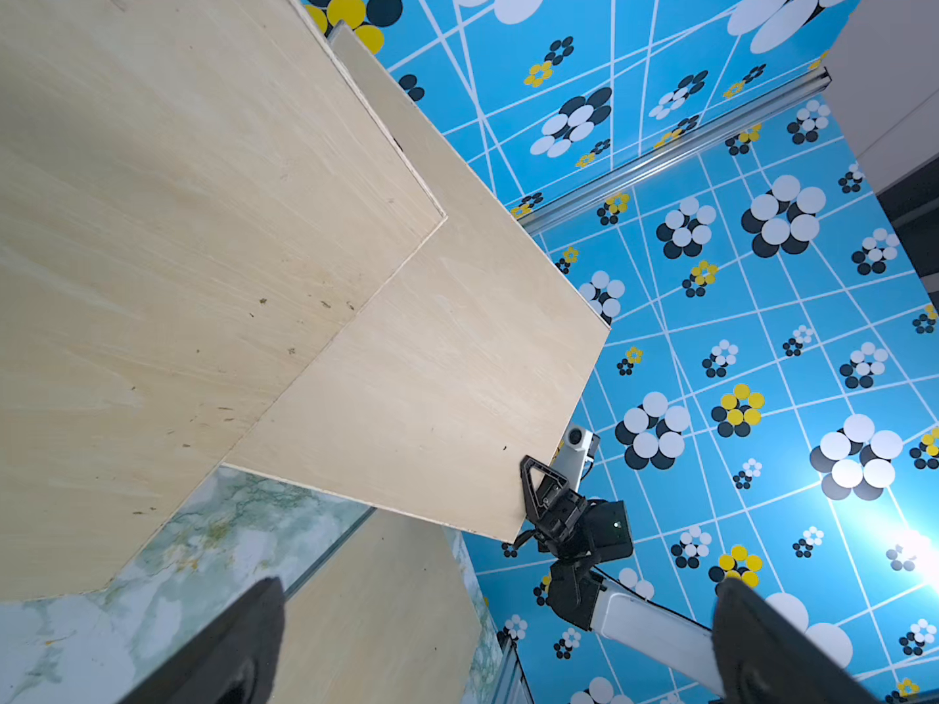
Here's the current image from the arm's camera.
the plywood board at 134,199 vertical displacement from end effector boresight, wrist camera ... up 6.3 centimeters
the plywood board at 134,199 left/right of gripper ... left
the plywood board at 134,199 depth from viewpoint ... 15.7 centimeters
